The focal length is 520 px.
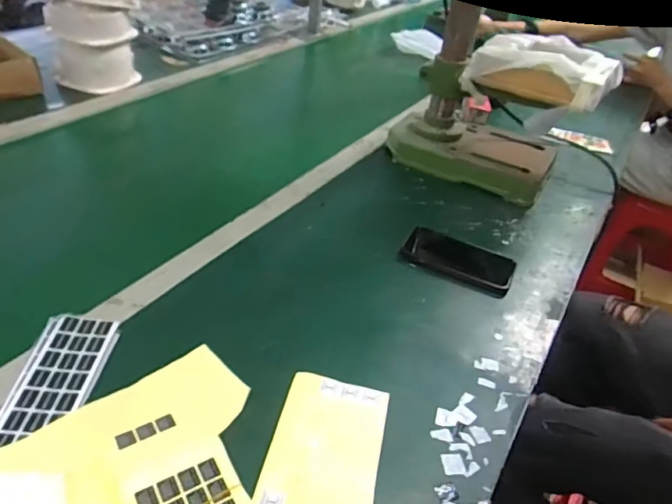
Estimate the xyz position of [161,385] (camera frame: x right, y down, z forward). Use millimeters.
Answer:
(-166, 127, 493)

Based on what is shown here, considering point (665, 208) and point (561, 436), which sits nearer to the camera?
point (561, 436)

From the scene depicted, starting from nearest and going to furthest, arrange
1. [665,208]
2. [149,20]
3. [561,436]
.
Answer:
1. [561,436]
2. [149,20]
3. [665,208]

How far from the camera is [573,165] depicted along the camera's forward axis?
94.4cm

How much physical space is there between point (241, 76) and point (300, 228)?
0.860 metres

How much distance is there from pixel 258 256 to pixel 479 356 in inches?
11.30

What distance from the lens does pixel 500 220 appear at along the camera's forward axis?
0.796 m

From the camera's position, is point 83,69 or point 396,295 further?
point 83,69

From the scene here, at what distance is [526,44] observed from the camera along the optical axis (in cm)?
78.8

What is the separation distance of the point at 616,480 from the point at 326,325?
0.531 metres

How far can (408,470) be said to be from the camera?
17.99 inches

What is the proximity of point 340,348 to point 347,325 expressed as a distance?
3.3 centimetres

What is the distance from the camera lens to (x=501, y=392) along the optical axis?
532 millimetres

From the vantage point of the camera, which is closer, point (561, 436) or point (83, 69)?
point (561, 436)

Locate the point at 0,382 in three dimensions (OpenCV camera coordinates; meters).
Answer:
(-0.307, 0.120, 0.476)

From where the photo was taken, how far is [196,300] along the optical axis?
0.577 meters

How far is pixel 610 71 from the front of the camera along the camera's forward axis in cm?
73.9

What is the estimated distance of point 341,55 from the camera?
5.382 feet

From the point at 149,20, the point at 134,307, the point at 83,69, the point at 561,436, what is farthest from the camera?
the point at 149,20

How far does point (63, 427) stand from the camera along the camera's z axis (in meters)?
0.442

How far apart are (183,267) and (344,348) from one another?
8.78 inches

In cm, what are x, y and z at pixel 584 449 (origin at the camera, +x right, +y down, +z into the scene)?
(37.3, 29.7, 77.9)

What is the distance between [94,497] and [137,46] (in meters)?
1.075
